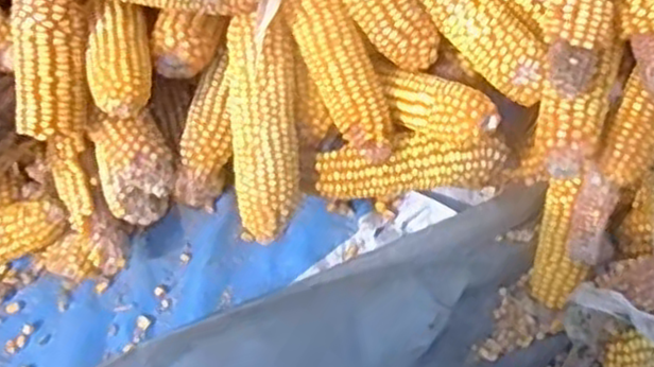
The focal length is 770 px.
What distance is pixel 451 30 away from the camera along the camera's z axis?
58.1cm

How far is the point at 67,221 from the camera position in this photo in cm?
64.9

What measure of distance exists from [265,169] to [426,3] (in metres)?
0.176

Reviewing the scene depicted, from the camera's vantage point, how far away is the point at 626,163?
0.544m

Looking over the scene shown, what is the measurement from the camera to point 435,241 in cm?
63.7

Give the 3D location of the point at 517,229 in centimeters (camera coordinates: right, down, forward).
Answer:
(17.1, 4.1, 66.6)

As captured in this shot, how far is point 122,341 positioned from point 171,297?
0.180 feet

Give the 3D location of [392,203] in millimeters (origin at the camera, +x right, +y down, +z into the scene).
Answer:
(60, 17, 675)

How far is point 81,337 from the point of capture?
2.263ft

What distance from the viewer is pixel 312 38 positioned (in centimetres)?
58.3

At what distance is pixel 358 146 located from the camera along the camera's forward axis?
1.942ft

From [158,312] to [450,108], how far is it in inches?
12.33

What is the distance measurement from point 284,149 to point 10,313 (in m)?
0.298

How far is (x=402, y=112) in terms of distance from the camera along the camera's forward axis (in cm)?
60.2

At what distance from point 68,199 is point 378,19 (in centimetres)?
29.1

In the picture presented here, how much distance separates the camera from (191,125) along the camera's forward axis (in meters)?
0.613

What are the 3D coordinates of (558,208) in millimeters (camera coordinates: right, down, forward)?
(196, 21, 626)

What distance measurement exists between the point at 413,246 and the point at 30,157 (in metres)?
0.333
